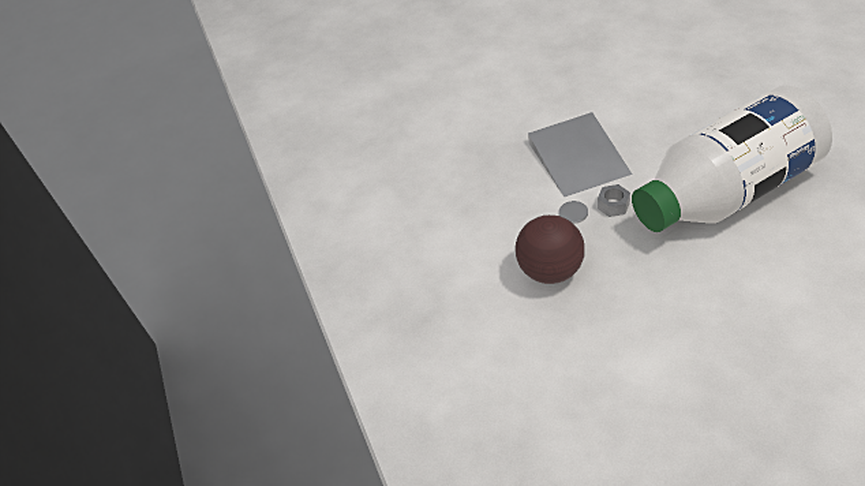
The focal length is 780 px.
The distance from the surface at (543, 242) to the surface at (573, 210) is 2.9 inches.
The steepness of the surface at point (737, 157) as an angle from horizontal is 34°.
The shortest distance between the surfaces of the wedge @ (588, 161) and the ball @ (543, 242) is 1.9 inches.
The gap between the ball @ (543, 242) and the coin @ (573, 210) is 1.0 inches.
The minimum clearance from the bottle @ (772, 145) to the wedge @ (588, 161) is 1.3 inches.
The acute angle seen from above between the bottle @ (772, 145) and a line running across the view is 31°.
